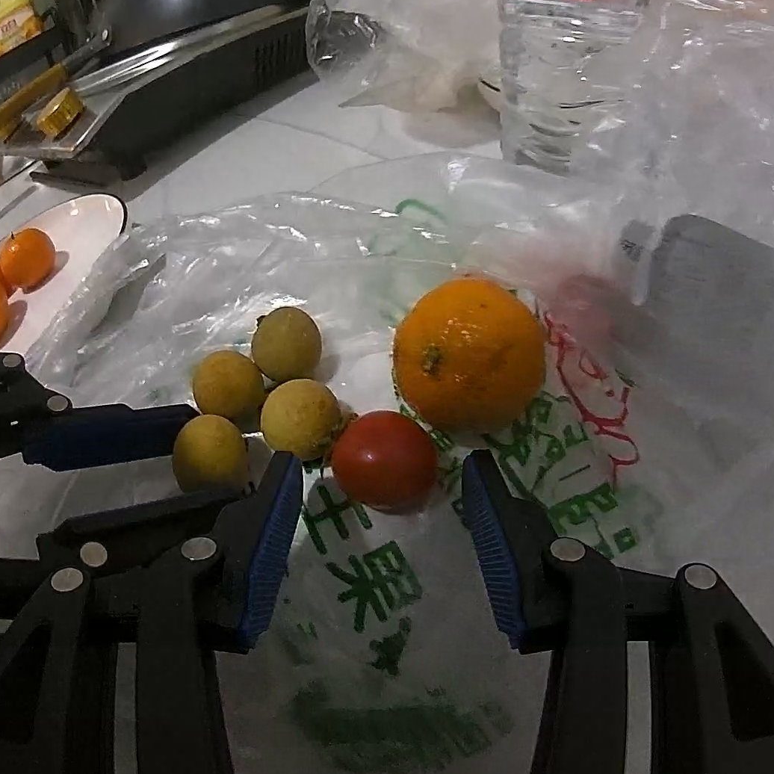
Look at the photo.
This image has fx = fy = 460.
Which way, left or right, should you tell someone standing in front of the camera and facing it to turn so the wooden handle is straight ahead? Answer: right
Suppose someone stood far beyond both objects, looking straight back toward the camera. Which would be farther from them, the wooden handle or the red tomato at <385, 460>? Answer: the red tomato
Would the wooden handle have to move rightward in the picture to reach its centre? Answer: yes
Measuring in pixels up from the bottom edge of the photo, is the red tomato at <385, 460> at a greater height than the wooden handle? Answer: no
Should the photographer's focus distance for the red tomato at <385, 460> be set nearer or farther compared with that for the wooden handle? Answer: nearer
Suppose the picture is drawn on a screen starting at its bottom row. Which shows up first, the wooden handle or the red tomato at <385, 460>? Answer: the red tomato
